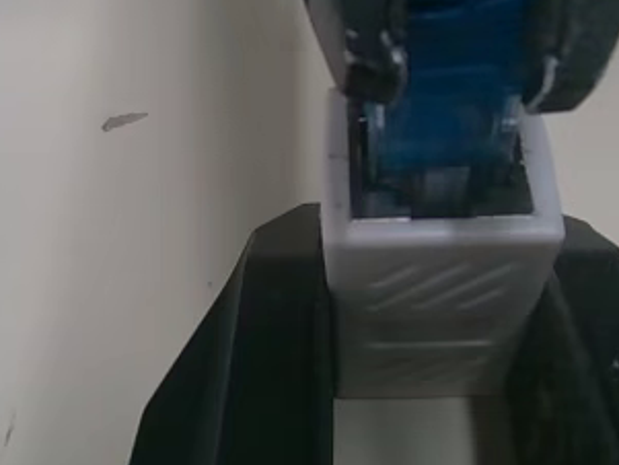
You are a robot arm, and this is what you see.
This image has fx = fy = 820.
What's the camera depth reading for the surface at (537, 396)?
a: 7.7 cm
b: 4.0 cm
a: 7.7 cm

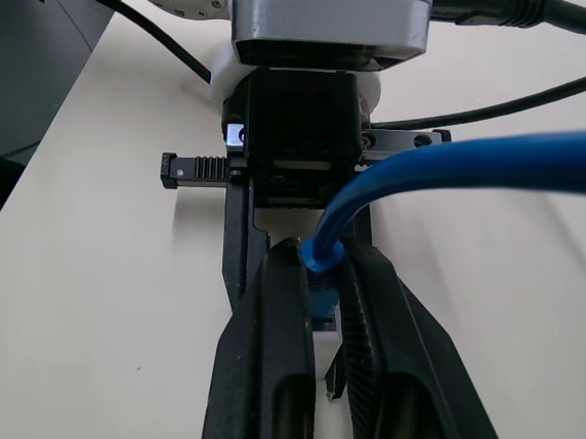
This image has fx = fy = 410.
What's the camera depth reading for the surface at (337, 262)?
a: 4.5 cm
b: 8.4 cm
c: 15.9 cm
b: 8.4 cm

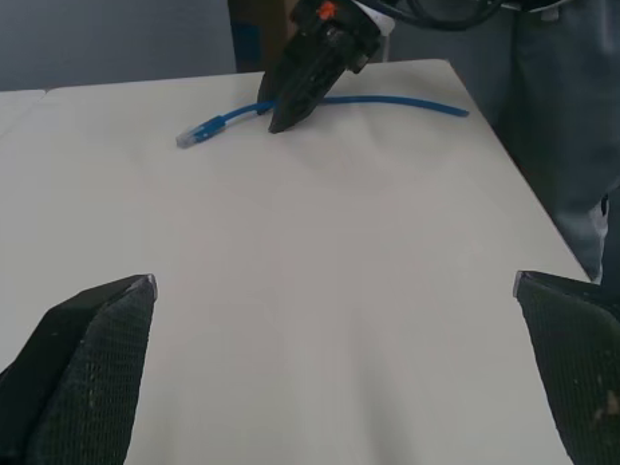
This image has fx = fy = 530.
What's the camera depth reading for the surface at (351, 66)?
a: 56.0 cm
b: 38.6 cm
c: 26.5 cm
b: 38.6 cm

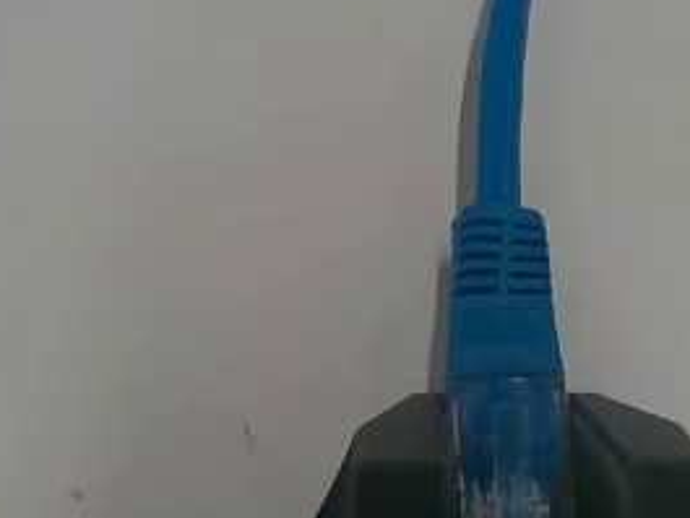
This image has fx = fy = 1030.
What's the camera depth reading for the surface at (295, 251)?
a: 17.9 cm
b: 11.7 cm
b: 11.7 cm

